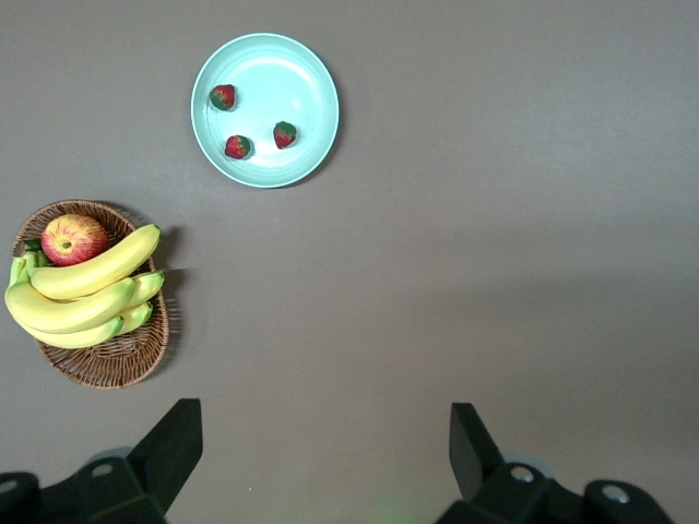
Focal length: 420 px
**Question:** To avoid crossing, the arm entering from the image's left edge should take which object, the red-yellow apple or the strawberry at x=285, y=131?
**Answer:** The red-yellow apple.

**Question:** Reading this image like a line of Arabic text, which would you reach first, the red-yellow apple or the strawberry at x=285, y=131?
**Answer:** The strawberry.

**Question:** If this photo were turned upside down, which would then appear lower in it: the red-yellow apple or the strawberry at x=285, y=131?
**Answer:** The strawberry.

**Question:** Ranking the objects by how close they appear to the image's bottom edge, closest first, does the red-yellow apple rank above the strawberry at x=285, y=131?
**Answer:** Yes.

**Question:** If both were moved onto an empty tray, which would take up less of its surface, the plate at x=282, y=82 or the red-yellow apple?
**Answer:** The red-yellow apple.

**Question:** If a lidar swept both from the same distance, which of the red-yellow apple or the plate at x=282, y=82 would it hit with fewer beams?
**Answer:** The red-yellow apple.

